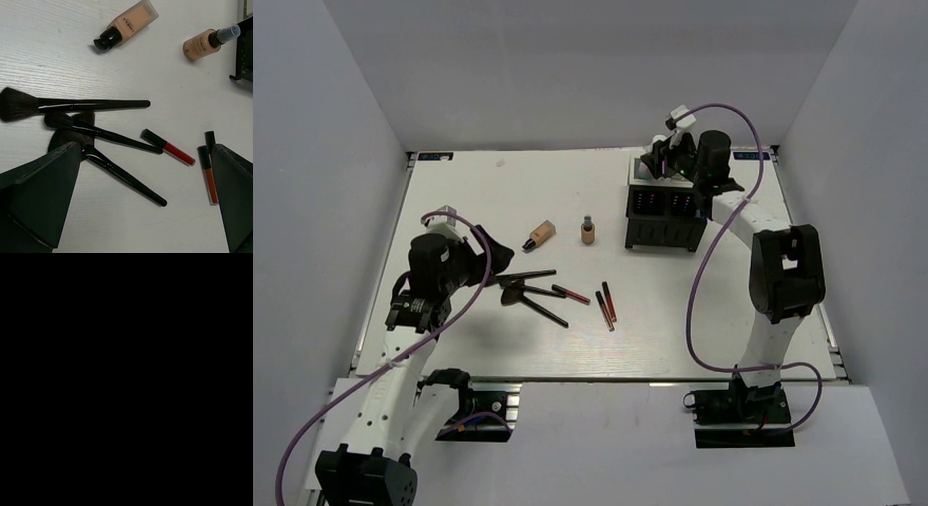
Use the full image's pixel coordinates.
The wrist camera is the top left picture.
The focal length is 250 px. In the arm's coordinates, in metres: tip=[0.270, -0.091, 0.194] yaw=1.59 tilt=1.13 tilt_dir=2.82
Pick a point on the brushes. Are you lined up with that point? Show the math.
Brushes: at (77, 102)
Spot straight below the gripper: (65, 151)
Gap right in the picture ≈ 0.008 m
Gap up in the picture ≈ 0.059 m
Picture right, in the arm's axes = (cos(yaw), sin(yaw)) = (cos(1.59), sin(1.59)) = (-0.019, 1.000)
Picture up, in the arm's axes = (-sin(yaw), cos(yaw)) = (-1.000, -0.019)
Move = gap right × picture right + gap up × picture up = 0.008 × (-0.019, 1.000) + 0.059 × (-1.000, -0.019) = (-0.059, 0.007) m
Goal = tip + move = (0.270, -0.091) + (-0.059, 0.007) = (0.211, -0.084) m
Distance to move = √((-0.059)² + 0.007²) = 0.059 m
Lined up (within 0.02 m)? 0.059 ≥ 0.02, so no
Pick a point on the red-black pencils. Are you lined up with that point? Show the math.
Red-black pencils: at (171, 147)
Spot straight below the gripper: (65, 151)
Gap right in the picture ≈ 0.150 m
Gap up in the picture ≈ 0.007 m
Picture right, in the arm's axes = (cos(yaw), sin(yaw)) = (cos(1.59), sin(1.59)) = (-0.019, 1.000)
Picture up, in the arm's axes = (-sin(yaw), cos(yaw)) = (-1.000, -0.019)
Move = gap right × picture right + gap up × picture up = 0.150 × (-0.019, 1.000) + 0.007 × (-1.000, -0.019) = (-0.010, 0.150) m
Goal = tip + move = (0.270, -0.091) + (-0.010, 0.150) = (0.260, 0.059) m
Distance to move = √((-0.010)² + 0.150²) = 0.150 m
Lined up (within 0.02 m)? 0.150 ≥ 0.02, so no
